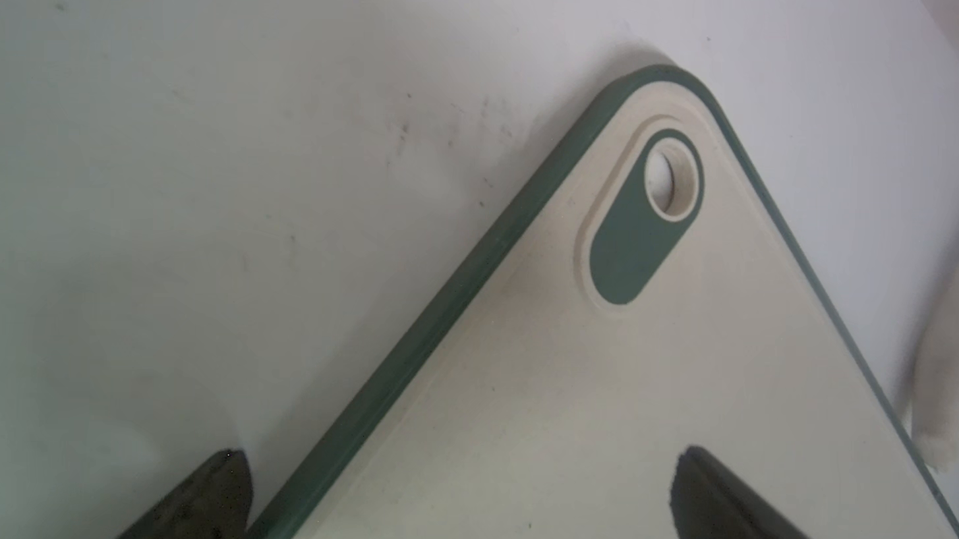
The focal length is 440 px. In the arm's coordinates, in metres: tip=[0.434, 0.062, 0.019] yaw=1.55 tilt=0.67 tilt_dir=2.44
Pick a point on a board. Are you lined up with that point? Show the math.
Board: pixel (589, 410)
Spot straight below the gripper: (441, 444)
Offset right in the image ≈ 0.045 m
Offset up in the image ≈ 0.000 m
Image right, in the arm's axes = (cos(yaw), sin(yaw)) = (cos(1.55), sin(1.55)) = (0.021, 1.000)
Image up, in the arm's axes = (-sin(yaw), cos(yaw)) = (-1.000, 0.021)
Move = offset right * image right + offset up * image up = 0.045 * (0.021, 1.000) + 0.000 * (-1.000, 0.021) = (0.001, 0.045) m
Target = tip + move = (0.434, 0.062) + (0.001, 0.045) = (0.435, 0.107) m
Distance to move = sqrt(0.001^2 + 0.045^2) = 0.045 m
Lined up (within 0.02 m)? 0.045 >= 0.02, so no
